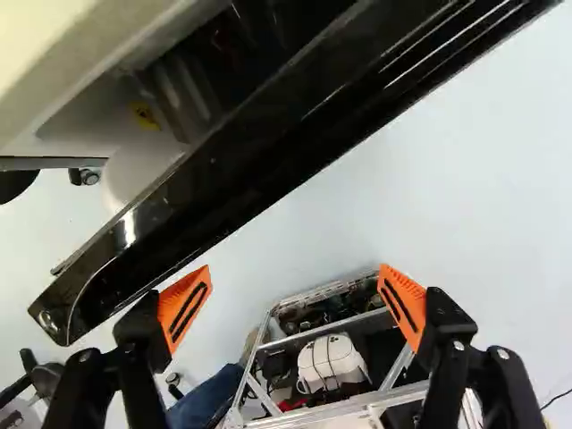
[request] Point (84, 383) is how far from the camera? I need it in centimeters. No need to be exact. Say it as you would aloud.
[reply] Nine centimetres.
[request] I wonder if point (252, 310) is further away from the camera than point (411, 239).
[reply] Yes.
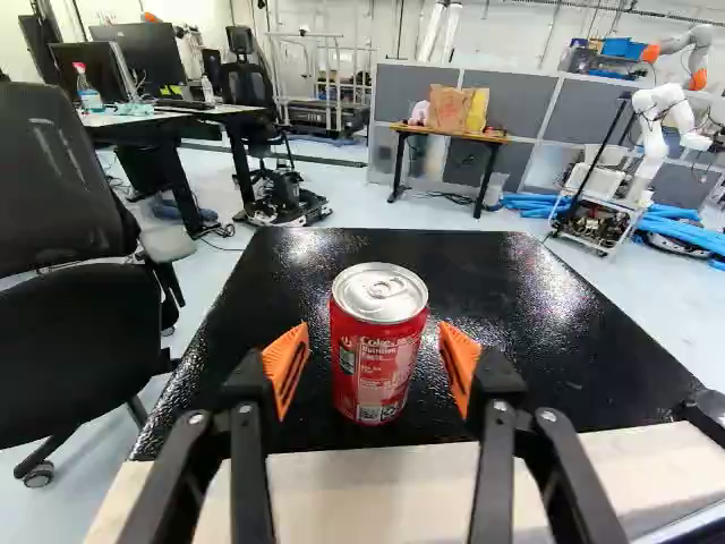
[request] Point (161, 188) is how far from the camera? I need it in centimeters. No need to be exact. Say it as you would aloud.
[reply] Two hundred sixty-six centimetres.
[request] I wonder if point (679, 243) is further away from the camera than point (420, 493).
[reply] Yes.
